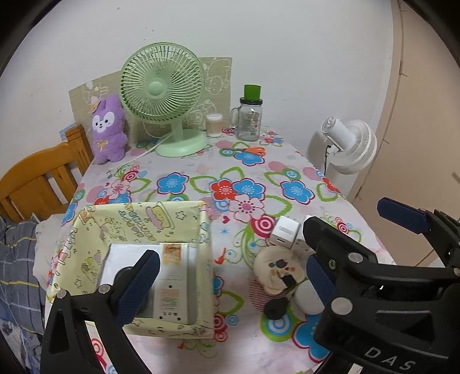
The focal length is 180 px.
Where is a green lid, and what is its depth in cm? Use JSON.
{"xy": [252, 92], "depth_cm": 45.7}
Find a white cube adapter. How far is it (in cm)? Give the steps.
Position in the image: (284, 232)
Edges: (279, 246), (289, 218)
Span in pixels = √((289 - 279)² + (246 - 218)²) = 30 px
Physical span ≈ 5.0 cm
Depth = focal length × physical span / span in pixels = 180 × 5.0 / 30 = 30.0 cm
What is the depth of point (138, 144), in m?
0.555
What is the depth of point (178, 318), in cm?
17.4
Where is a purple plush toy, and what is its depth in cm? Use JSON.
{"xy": [107, 129], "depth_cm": 41.2}
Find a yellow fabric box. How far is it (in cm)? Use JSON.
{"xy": [138, 221], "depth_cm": 22.7}
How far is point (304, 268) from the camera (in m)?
0.252
